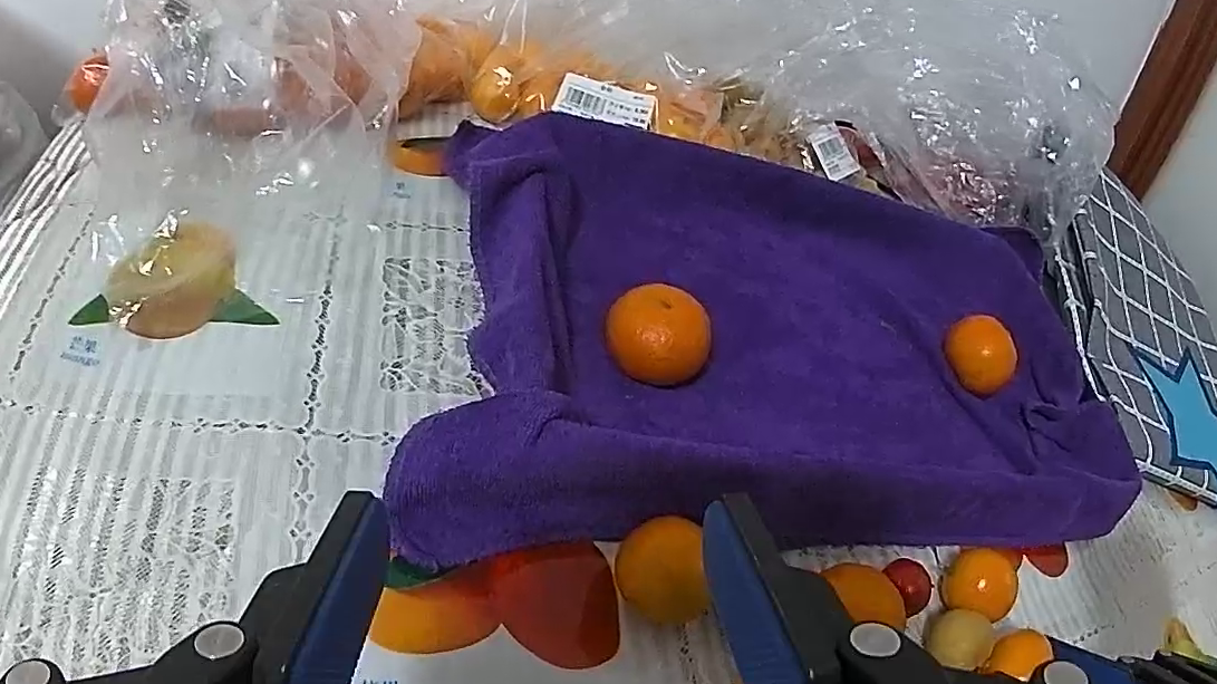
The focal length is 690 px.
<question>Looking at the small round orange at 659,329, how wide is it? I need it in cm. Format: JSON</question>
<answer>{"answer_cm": 4.2}</answer>
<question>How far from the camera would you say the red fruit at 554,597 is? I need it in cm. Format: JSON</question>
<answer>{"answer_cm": 20.5}</answer>
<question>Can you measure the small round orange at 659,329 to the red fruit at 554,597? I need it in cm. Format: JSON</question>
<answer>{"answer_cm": 10.8}</answer>
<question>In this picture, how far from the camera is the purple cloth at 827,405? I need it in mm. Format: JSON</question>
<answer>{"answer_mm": 287}</answer>
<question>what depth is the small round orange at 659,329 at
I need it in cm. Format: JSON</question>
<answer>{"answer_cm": 26.0}</answer>
